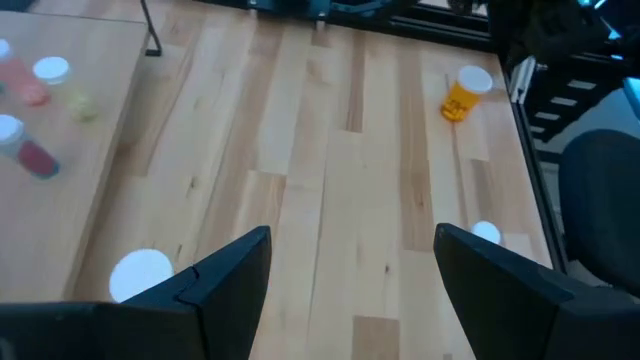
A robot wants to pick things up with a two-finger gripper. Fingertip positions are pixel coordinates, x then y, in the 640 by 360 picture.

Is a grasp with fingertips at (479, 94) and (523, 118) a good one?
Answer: No

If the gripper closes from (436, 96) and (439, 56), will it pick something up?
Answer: No

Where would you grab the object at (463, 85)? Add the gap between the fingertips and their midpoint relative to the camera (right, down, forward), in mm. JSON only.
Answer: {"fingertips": [[443, 82], [486, 106]], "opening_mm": 66, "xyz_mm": [192, -121, 438]}

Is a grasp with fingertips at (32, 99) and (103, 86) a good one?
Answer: Yes

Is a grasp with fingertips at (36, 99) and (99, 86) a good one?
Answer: Yes

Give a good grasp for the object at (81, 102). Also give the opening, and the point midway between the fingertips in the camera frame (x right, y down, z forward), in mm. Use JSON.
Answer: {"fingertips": [[40, 104], [95, 83]], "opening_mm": 49, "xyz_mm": [-242, -85, 305]}

